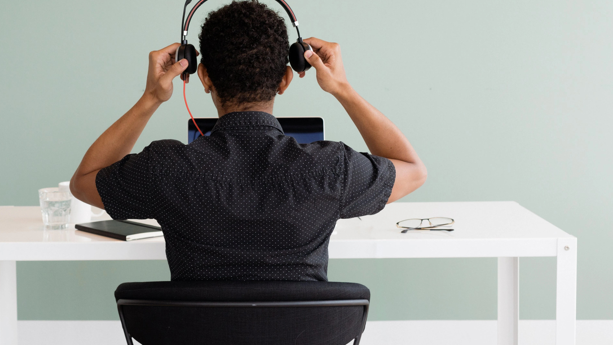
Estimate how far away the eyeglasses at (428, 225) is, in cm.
165.6
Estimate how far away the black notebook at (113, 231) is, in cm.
157.5
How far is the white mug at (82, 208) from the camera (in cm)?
169.9
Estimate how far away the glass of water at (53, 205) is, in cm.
164.1
